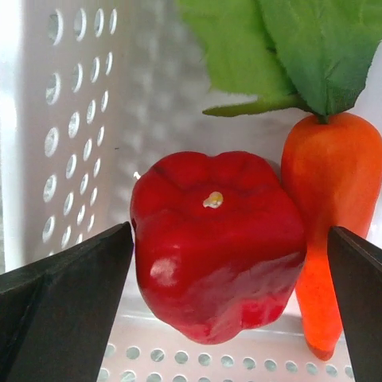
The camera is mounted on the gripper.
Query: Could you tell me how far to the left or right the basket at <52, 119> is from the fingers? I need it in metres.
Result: Left: 0.045 metres
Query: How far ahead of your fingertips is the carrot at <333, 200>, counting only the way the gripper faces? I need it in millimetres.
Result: About 8 millimetres
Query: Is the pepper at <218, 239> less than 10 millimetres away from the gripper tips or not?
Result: No
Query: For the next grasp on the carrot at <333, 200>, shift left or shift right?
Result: Right
